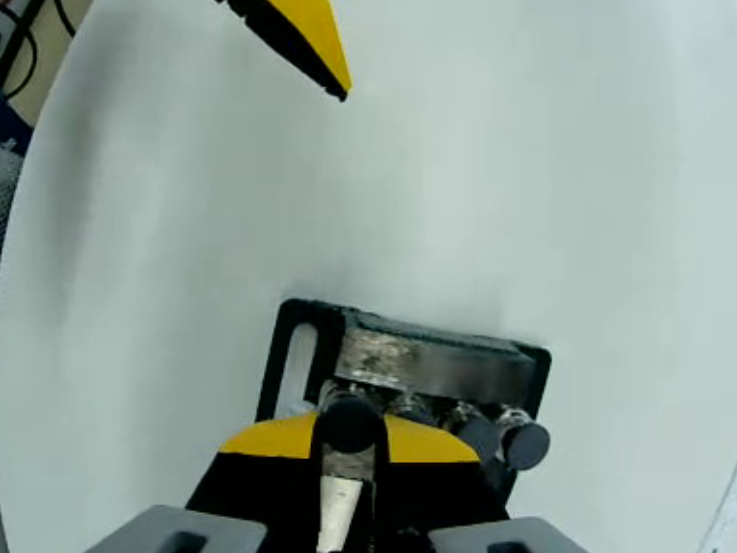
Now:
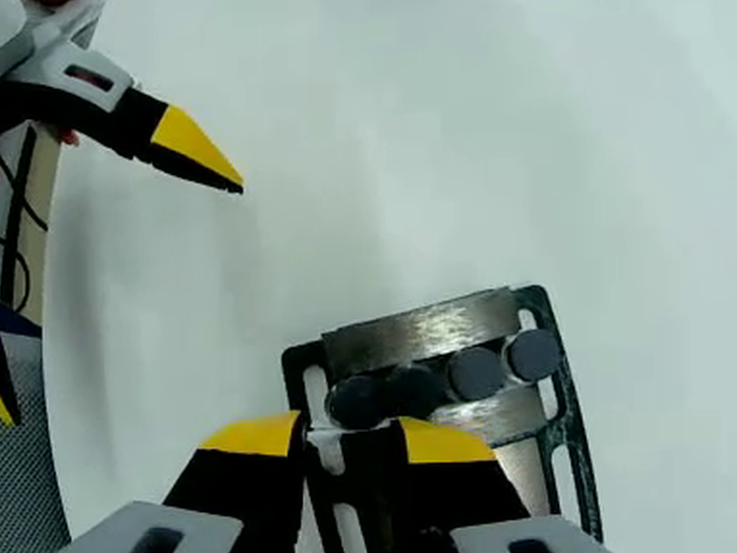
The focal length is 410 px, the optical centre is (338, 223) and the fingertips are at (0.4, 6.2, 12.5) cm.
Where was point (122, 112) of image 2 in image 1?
out of view
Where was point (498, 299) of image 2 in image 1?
[521, 370]
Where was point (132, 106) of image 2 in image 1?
out of view
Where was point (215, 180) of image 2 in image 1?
[319, 72]
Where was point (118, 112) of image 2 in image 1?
out of view
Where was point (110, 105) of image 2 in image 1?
out of view
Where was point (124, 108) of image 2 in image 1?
out of view
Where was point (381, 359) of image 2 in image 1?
[387, 376]
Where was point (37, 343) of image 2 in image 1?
[17, 163]
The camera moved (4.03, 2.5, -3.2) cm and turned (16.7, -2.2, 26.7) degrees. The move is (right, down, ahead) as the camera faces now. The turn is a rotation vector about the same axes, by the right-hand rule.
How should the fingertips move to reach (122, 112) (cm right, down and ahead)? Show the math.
Match in image 1: out of view, so can't triangulate
Depth ~ 15.8 cm
Right of the camera ~ -9.6 cm
Down from the camera ~ -4.9 cm
From the fingertips = (right, down, depth) - fingertips = (-9.6, -4.9, 15.8) - (0.4, 6.2, 12.5) = (-10.0, -11.1, 3.3) cm
Between the fingers? no
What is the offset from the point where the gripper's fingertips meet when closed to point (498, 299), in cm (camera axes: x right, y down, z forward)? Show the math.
Match in image 1: (521, 370)
Lens distortion: too large to triangulate
Depth ~ 15.8 cm
Right of the camera ~ 6.6 cm
Down from the camera ~ 3.2 cm
From the fingertips = (right, down, depth) - fingertips = (6.6, 3.2, 15.8) - (0.4, 6.2, 12.5) = (6.2, -3.0, 3.3) cm
Between the fingers? no
